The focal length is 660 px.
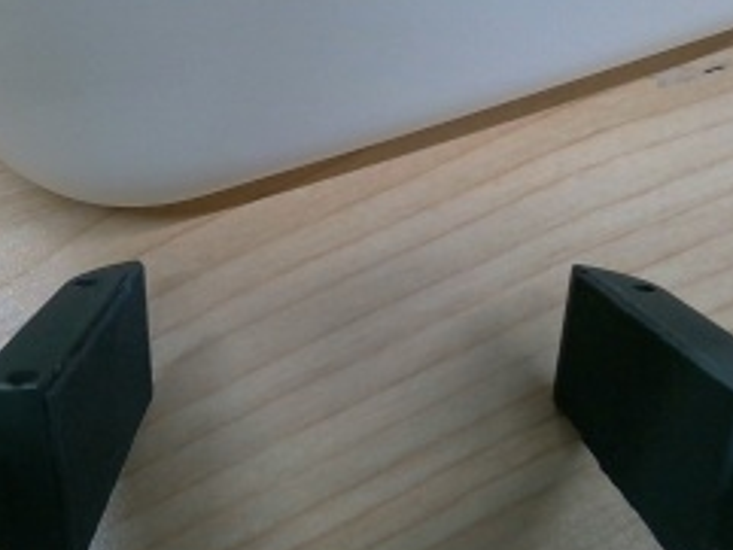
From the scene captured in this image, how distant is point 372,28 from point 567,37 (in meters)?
0.04

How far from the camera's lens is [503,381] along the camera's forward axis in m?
0.11

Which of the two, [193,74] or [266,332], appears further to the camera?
[266,332]

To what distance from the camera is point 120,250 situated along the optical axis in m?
0.12

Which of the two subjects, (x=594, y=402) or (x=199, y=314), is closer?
(x=594, y=402)

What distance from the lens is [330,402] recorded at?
10.7 cm

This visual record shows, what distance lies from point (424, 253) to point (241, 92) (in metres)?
0.04

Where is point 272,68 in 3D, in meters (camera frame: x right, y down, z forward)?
(-0.014, -0.030, 0.095)

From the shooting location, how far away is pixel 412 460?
104mm

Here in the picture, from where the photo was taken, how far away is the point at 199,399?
0.10m

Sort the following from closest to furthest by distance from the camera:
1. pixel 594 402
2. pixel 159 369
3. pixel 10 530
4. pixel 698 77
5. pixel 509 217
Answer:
pixel 10 530
pixel 594 402
pixel 159 369
pixel 509 217
pixel 698 77

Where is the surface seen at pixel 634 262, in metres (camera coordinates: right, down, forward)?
(0.048, -0.002, 0.125)

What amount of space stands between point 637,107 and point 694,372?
9.4 cm

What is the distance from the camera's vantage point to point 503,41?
0.11 meters

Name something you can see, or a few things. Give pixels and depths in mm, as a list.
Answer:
- bin (378, 31): 97 mm

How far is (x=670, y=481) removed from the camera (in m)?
0.07

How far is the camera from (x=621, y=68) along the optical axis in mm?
150

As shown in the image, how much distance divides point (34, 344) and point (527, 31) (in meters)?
0.09
